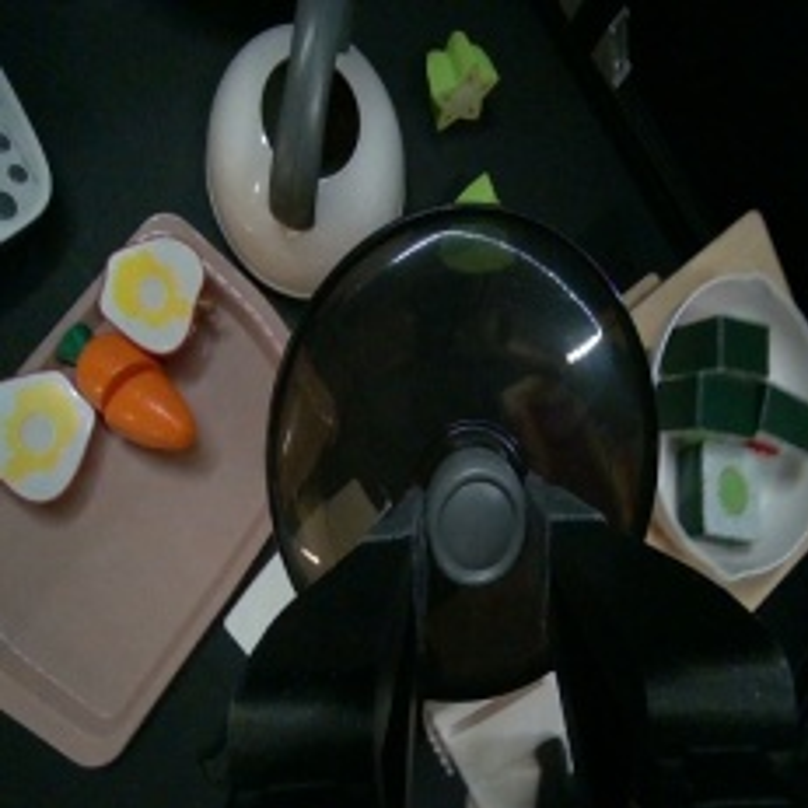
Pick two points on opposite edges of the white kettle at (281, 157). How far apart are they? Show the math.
Actual span ≈ 12.8 cm
Opposite edges: (211, 188), (394, 109)
Span in the image = √((394 − 211)² + (188 − 109)²) = 199 px
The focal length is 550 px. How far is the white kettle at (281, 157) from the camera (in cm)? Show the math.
Depth = focal length × actual span ÷ span in the image = 550 × 12.8 ÷ 199 = 35.4 cm
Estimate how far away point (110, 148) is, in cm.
38.7
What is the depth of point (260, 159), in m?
0.340
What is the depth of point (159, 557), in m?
0.362
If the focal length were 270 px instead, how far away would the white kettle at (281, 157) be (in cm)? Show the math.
Depth = focal length × actual span ÷ span in the image = 270 × 12.8 ÷ 199 = 17.4 cm
